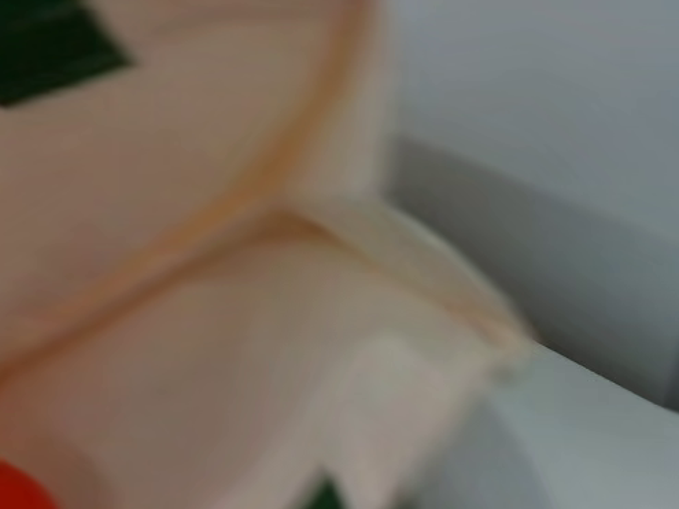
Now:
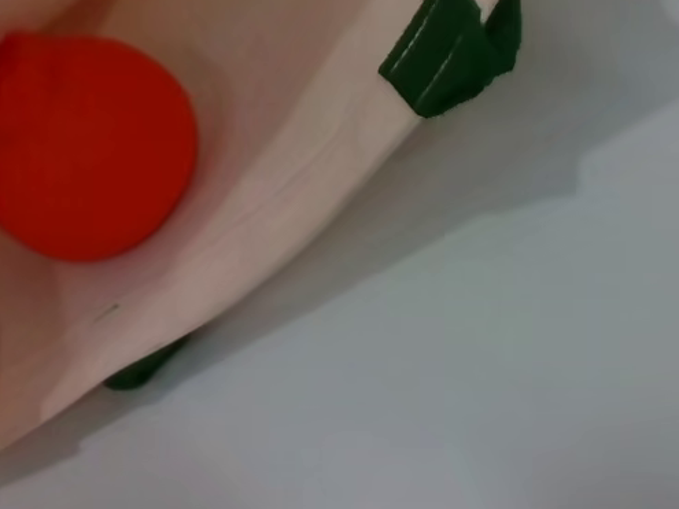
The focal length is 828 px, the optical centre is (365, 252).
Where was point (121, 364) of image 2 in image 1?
out of view
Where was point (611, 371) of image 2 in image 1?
out of view
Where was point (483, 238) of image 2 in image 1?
out of view
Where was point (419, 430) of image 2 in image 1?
out of view
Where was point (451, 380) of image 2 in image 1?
out of view
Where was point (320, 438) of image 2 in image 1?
out of view
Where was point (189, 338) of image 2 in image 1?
out of view
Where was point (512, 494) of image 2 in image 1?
out of view
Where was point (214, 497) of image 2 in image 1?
out of view
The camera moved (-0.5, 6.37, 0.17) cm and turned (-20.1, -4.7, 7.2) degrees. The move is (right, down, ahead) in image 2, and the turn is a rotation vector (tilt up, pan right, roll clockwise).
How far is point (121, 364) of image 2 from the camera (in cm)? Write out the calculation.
Same point in image 1: out of view, so can't triangulate
Depth by eye ≈ 29.1 cm
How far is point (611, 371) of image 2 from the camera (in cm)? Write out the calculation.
Same point in image 1: out of view, so can't triangulate
Depth by eye ≈ 26.8 cm
